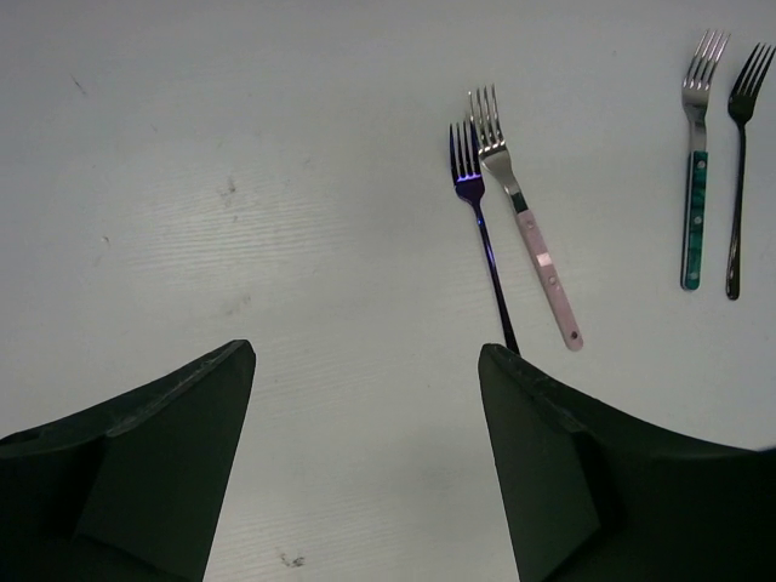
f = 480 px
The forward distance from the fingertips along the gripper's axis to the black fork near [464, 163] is 9.1 inches.
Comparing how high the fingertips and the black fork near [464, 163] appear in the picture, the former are lower.
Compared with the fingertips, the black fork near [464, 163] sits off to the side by 2.6 inches to the right.
